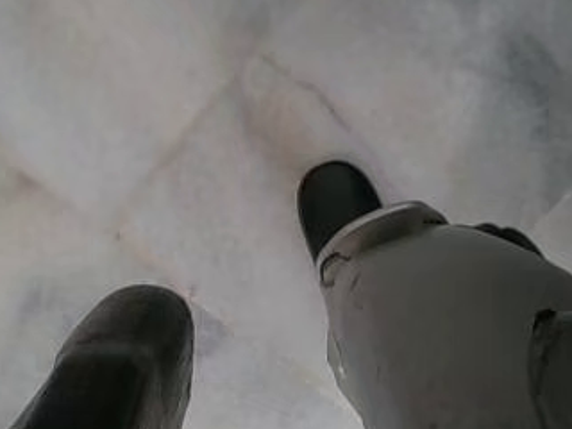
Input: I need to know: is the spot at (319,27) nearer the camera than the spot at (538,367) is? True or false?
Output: False.
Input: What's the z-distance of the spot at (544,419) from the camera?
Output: It's about 94 millimeters away.
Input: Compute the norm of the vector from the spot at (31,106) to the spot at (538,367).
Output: Straight line: 593 millimeters.
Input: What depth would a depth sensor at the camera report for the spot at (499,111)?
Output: Roughly 622 millimeters from the viewpoint.
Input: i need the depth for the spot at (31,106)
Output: Somewhere near 623 millimeters.
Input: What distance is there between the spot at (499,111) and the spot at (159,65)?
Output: About 290 millimeters apart.
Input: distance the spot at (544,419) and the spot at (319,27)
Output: I get 552 millimeters.
